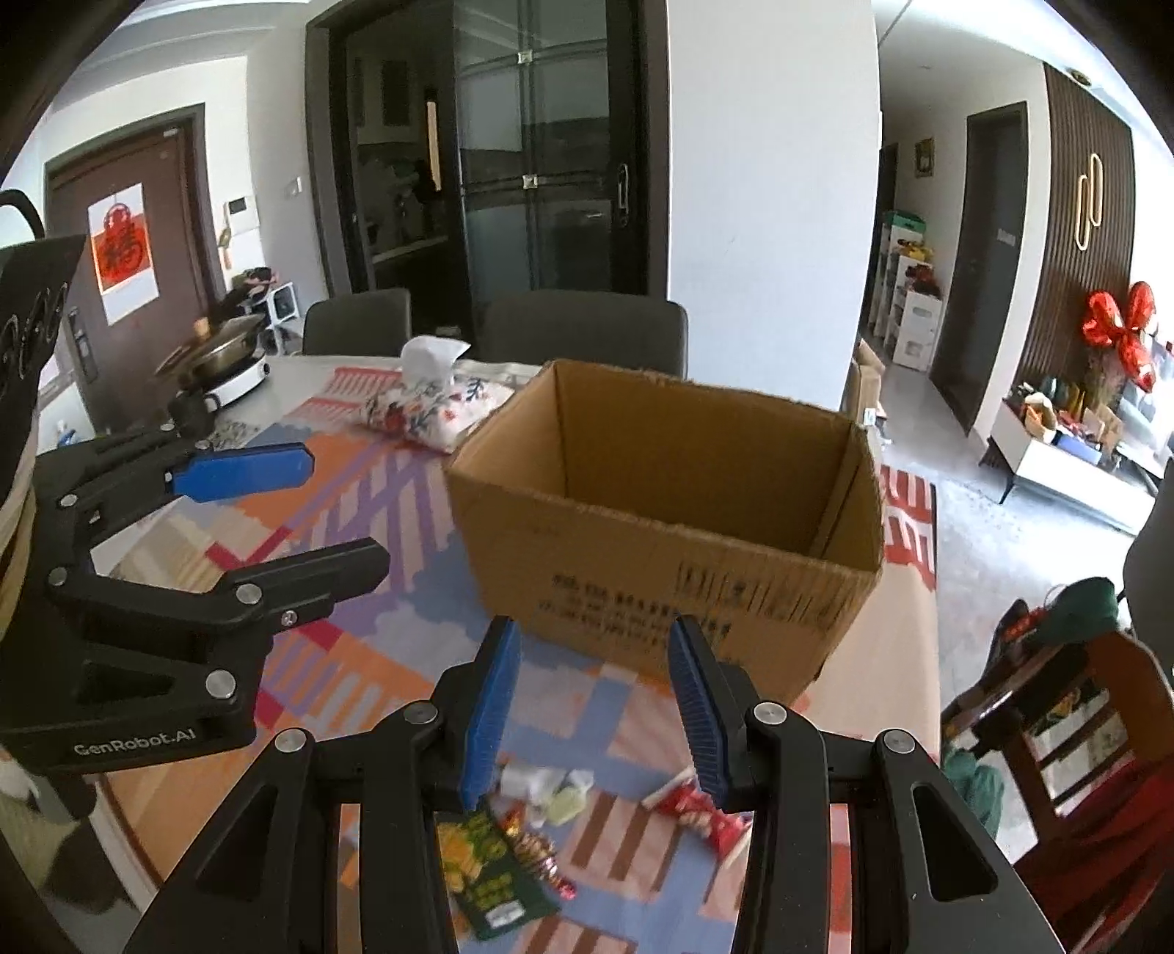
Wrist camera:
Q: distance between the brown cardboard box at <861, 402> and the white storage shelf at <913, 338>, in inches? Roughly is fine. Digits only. 87
